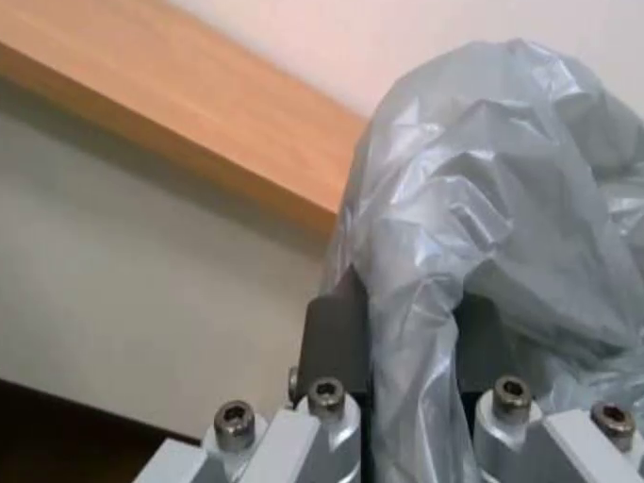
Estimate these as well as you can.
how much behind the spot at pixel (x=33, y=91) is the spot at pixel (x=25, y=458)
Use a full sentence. The spot at pixel (x=25, y=458) sits deeper in the scene than the spot at pixel (x=33, y=91), by 27.4 centimetres.
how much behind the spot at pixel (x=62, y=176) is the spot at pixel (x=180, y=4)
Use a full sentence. The spot at pixel (x=180, y=4) sits deeper in the scene than the spot at pixel (x=62, y=176), by 28.3 centimetres.
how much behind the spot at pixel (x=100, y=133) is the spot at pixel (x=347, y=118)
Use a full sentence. The spot at pixel (x=347, y=118) sits deeper in the scene than the spot at pixel (x=100, y=133), by 29.0 centimetres.
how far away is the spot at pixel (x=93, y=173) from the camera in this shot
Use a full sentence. In camera coordinates, the spot at pixel (x=93, y=173) has a depth of 24.3 centimetres.
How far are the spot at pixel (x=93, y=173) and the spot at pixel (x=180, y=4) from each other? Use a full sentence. As the crow flies, the spot at pixel (x=93, y=173) to the spot at pixel (x=180, y=4) is 33.0 centimetres.
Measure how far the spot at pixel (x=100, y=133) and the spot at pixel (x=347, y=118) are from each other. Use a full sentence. The spot at pixel (x=100, y=133) and the spot at pixel (x=347, y=118) are 32.7 centimetres apart.
